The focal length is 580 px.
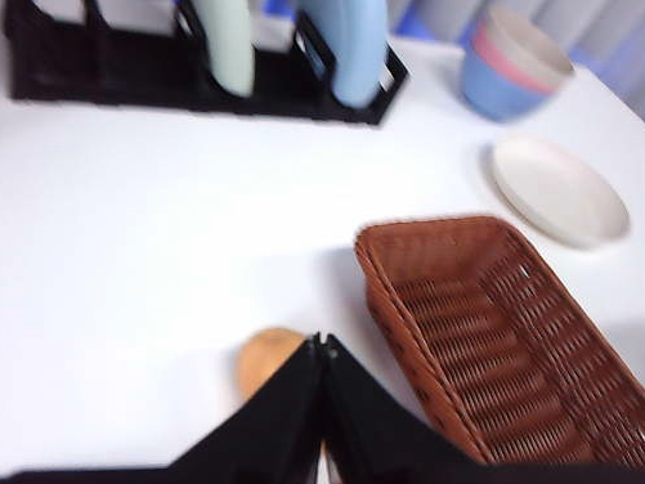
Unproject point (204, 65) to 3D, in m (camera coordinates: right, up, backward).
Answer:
(-0.115, 0.173, -0.568)

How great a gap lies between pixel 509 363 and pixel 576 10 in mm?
898

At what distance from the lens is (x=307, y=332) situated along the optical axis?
0.46 m

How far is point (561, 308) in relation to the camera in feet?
1.65

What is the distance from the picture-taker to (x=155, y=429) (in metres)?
0.37

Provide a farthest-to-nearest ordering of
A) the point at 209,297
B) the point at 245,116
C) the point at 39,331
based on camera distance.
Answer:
the point at 245,116 > the point at 209,297 > the point at 39,331

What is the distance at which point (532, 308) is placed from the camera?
0.52 metres

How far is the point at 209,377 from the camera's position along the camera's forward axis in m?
0.41

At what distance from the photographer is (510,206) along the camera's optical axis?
71.4 centimetres

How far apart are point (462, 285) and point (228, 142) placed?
0.27 meters

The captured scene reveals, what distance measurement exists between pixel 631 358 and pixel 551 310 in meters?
0.16

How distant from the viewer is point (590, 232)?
732 millimetres

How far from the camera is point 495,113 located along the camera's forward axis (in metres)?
0.83

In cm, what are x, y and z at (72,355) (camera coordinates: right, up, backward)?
(-16.1, -7.3, -37.8)

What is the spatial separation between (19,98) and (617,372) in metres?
0.55

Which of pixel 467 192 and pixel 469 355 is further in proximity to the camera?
pixel 467 192

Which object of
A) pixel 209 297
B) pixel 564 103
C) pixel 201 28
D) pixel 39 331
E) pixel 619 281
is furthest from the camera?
pixel 564 103

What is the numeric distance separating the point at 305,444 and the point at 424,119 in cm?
71.9

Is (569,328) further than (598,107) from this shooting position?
No

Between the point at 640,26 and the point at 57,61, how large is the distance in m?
1.21

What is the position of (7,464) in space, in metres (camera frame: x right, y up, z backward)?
(-0.173, -0.122, -0.324)

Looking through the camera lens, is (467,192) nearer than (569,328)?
No

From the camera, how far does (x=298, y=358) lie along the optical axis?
0.378 feet
